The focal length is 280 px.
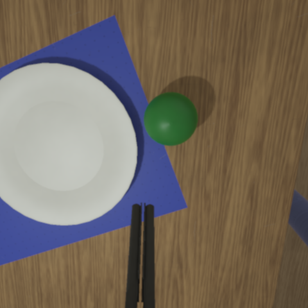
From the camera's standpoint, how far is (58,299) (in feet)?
1.67

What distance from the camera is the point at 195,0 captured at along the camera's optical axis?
0.37 metres

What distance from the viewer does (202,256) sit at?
472 mm

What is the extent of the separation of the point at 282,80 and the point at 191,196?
8.17 inches

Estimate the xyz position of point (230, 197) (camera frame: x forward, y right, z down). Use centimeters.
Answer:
(44.3, 11.7, 6.6)

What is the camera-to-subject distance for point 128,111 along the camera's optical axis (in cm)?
41.4

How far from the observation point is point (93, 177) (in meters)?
0.44

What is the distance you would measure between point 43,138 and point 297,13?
387mm

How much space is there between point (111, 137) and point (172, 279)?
0.866 feet

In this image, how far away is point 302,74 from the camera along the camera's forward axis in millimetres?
393

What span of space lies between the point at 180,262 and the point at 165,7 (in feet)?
1.28

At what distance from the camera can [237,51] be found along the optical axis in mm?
388

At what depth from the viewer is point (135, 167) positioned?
43.6 cm

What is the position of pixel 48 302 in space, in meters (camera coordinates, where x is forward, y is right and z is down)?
(0.512, -0.196, 0.273)

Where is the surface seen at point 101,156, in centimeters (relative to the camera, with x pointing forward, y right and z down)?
(43.0, -8.0, 0.4)

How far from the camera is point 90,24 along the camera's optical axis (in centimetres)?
38.5

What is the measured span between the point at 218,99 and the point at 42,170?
0.29 meters
